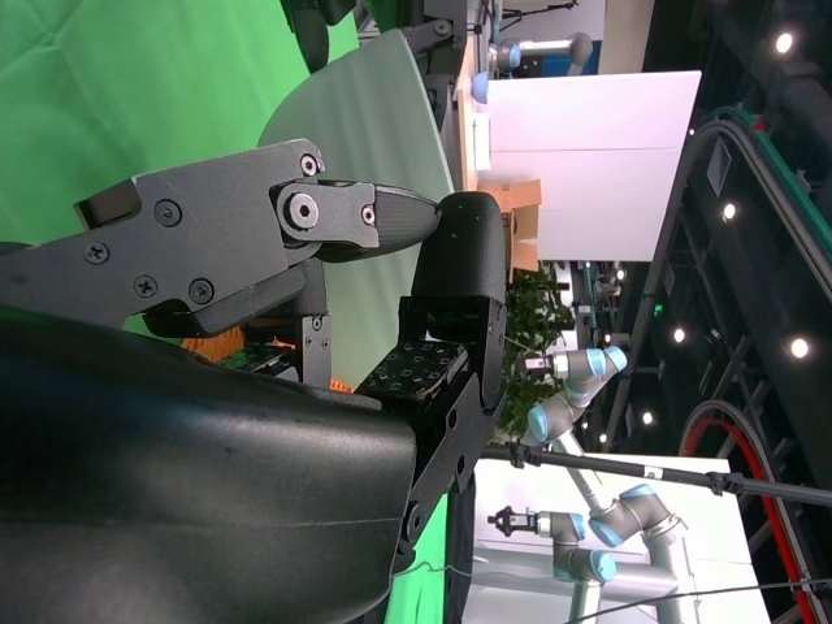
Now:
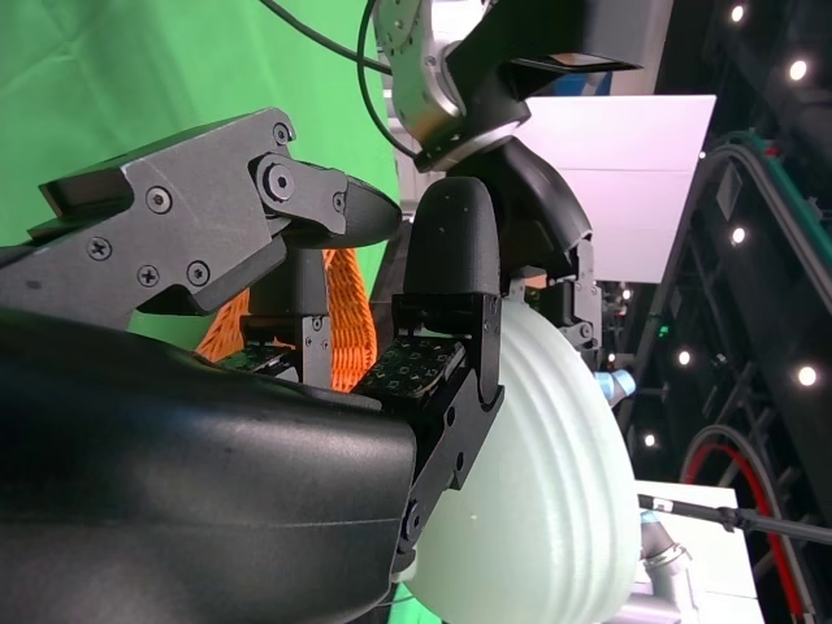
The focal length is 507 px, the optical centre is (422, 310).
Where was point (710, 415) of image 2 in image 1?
[706, 391]
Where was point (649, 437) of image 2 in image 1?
[646, 415]
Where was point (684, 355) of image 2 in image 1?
[679, 333]
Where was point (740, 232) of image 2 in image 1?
[730, 207]
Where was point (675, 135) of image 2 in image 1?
[661, 113]
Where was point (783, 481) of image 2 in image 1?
[778, 452]
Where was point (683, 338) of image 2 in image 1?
[677, 316]
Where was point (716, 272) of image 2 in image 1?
[709, 249]
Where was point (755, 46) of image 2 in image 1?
[742, 20]
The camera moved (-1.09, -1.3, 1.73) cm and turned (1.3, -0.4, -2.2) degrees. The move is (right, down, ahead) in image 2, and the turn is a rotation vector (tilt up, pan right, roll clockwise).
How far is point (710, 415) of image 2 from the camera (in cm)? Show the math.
In image 1: (706, 391)
Lens distortion: small
Corrected for the turn = (706, 391) rotated by (-1.3, 0.4, 2.2) degrees = (708, 414)
Shift in x = 708 − 710 = -2 px, too small to triangulate
Depth by eye ≈ 514.5 cm
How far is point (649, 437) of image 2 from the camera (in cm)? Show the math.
In image 1: (646, 415)
Lens distortion: small
Corrected for the turn = (646, 415) rotated by (-1.3, 0.4, 2.2) degrees = (647, 436)
Shift in x = 647 − 649 = -2 px, too small to triangulate
Depth by eye ≈ 545.6 cm
